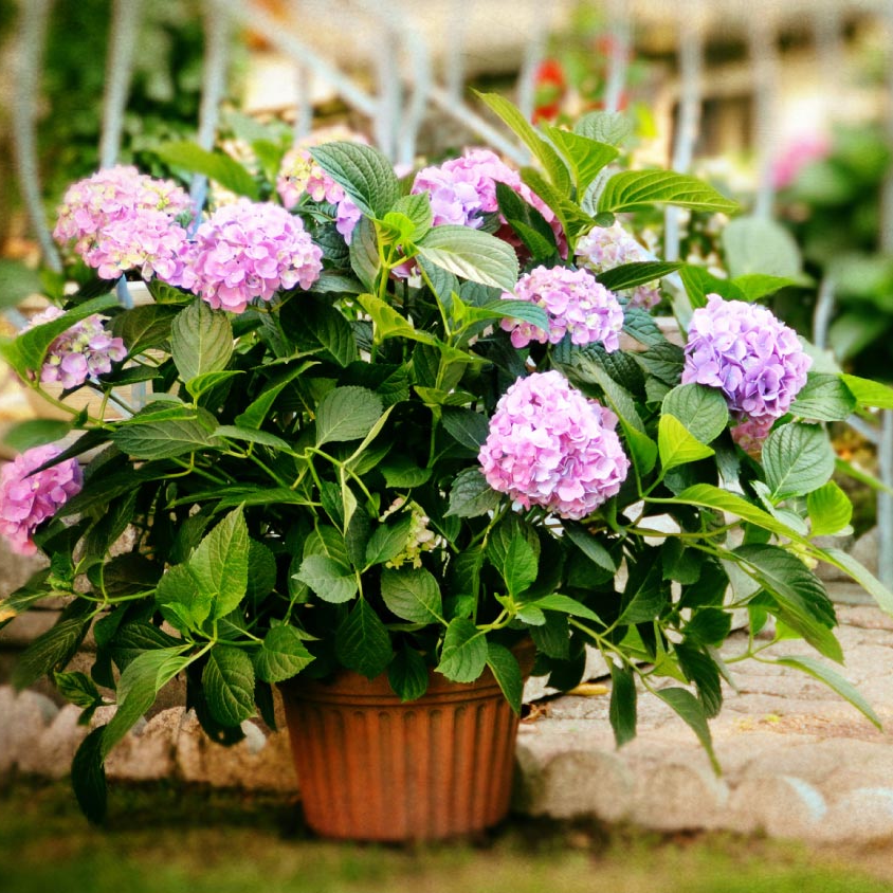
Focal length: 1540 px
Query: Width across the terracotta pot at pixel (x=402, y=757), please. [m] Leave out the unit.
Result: 0.25
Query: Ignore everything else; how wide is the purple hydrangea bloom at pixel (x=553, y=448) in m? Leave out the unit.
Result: 0.15
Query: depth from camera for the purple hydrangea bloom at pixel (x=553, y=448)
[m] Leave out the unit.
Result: 1.54
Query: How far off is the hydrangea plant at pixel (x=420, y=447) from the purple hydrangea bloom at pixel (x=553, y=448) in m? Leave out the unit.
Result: 0.26
